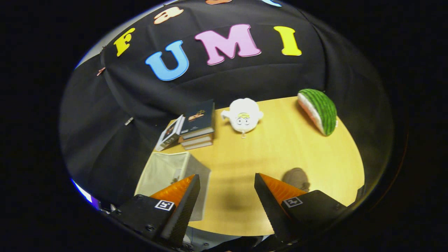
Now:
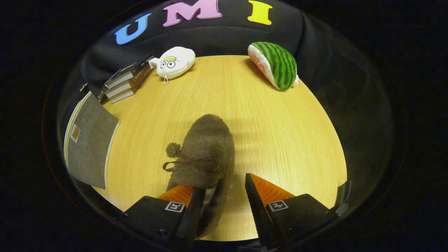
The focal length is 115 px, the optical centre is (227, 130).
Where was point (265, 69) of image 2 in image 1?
[317, 122]
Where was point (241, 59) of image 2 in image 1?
[291, 103]
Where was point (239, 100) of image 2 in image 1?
[305, 150]
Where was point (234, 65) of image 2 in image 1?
[289, 113]
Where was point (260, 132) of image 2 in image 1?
[319, 170]
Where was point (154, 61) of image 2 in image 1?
[226, 114]
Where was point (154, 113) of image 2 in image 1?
[248, 164]
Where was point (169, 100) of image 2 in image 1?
[257, 153]
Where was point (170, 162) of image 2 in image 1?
hidden
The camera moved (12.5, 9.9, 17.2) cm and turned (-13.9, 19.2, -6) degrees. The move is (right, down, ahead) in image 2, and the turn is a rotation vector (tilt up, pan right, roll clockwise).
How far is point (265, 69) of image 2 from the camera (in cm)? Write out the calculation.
In image 1: (317, 122)
Lens distortion: too large to triangulate
Depth ≈ 26.8 cm
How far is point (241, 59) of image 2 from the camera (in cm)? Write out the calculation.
In image 1: (291, 103)
Lens distortion: too large to triangulate
Depth ≈ 45.5 cm
